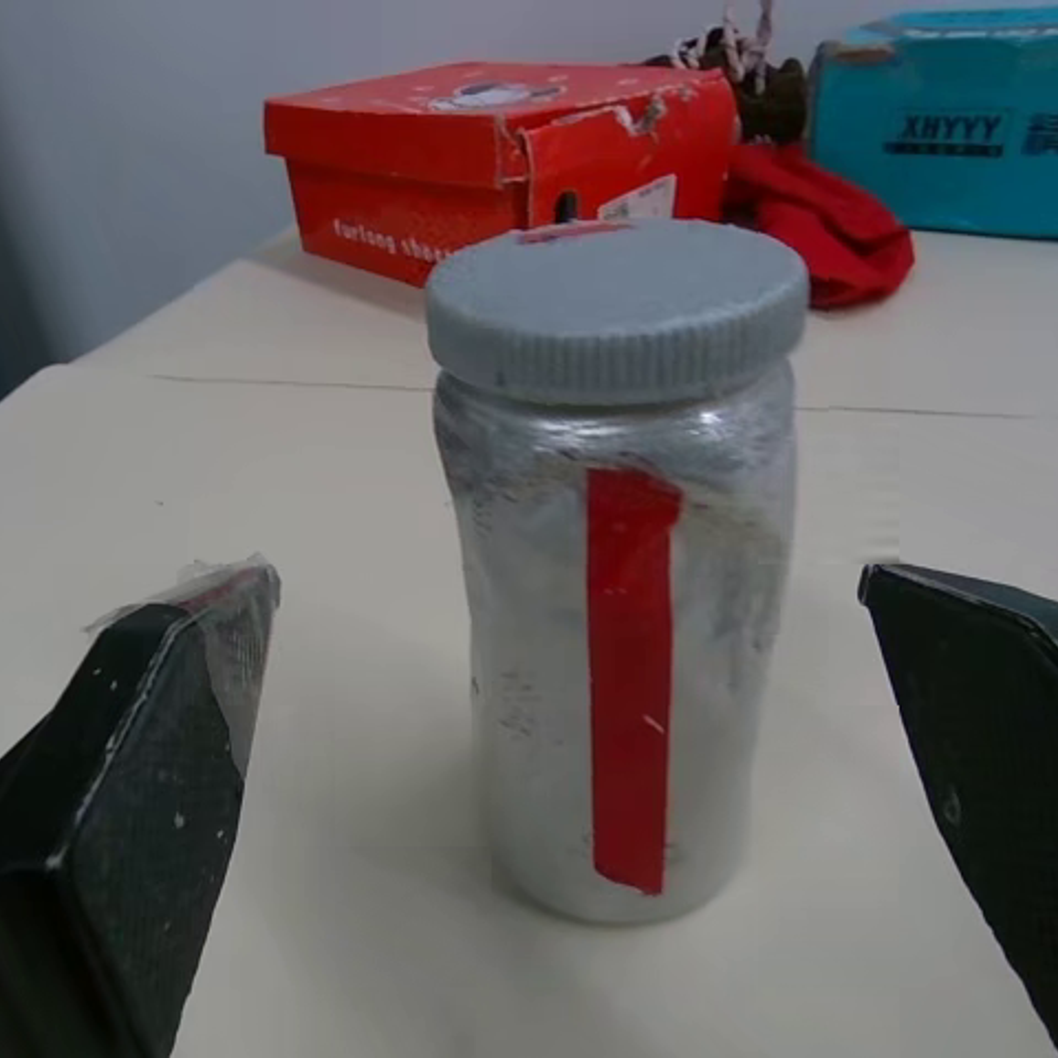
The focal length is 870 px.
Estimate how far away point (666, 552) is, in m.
0.110
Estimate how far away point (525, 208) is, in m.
0.384
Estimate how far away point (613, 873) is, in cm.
14.4
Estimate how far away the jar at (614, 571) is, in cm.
12.3
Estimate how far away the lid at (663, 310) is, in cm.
10.6
